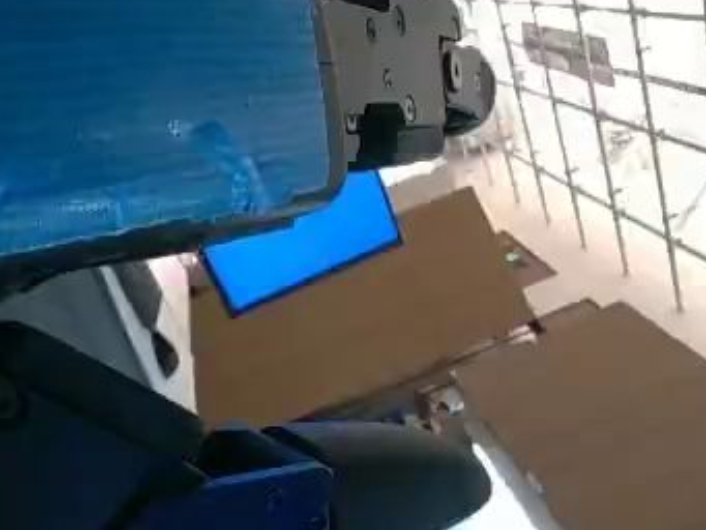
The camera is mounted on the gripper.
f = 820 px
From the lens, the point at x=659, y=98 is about 380.0 cm away.
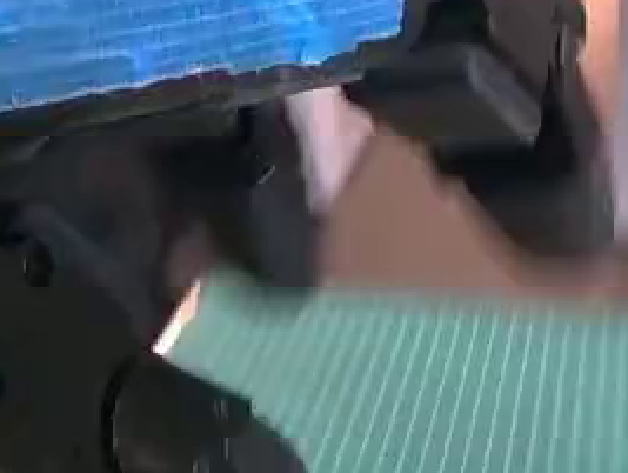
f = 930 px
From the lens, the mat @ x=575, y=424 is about 43.0 cm away.
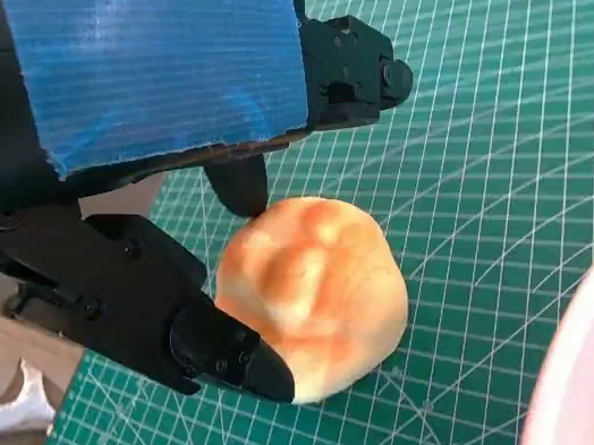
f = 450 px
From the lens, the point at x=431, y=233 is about 18.4 cm away.
